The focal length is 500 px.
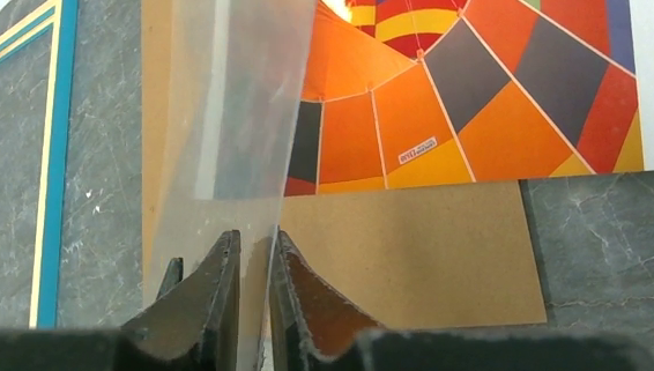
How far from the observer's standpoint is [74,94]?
21.17 inches

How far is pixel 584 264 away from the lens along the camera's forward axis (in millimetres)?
251

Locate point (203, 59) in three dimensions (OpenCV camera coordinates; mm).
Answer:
(-105, -107, 414)

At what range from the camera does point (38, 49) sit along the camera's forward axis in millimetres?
605

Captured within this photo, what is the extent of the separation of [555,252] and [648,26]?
0.370 feet

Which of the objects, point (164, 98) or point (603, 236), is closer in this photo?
point (603, 236)

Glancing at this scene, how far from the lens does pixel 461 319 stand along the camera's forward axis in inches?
10.73

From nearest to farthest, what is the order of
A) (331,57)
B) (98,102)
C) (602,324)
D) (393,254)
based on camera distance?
(602,324) < (393,254) < (331,57) < (98,102)

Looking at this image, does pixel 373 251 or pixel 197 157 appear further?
pixel 197 157

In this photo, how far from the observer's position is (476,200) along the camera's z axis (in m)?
0.28

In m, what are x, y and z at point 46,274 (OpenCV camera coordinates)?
(-0.294, 0.094, 0.490)

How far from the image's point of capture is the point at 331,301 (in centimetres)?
9.2

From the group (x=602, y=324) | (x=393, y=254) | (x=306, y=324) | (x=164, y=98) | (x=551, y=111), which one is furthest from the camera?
(x=164, y=98)

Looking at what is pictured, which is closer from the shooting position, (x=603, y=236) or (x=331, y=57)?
(x=603, y=236)

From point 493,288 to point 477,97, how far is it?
0.10 meters

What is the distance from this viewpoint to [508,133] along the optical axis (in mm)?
274

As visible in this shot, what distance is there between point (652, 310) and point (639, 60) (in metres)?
0.11

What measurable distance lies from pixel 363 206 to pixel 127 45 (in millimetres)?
327

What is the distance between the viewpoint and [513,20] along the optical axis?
0.924 ft

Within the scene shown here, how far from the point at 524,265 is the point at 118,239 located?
13.73 inches

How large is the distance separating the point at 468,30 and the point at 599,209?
117mm

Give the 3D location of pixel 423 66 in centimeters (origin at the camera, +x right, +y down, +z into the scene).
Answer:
(5.6, -7.0, 30.5)

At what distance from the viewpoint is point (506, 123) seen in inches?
10.82
